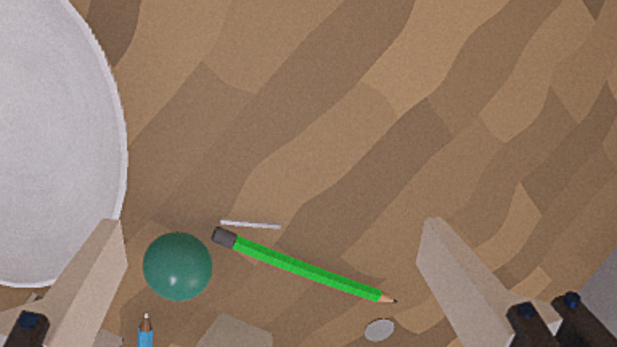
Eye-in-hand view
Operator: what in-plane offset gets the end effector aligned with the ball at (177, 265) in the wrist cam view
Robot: 4.6 cm left and 5.4 cm down, then it's aligned.
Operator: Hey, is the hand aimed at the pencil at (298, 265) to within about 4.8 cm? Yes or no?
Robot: No.
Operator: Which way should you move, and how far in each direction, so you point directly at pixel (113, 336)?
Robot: Needs 10.8 cm left and 14.6 cm down to point at pixel (113, 336).
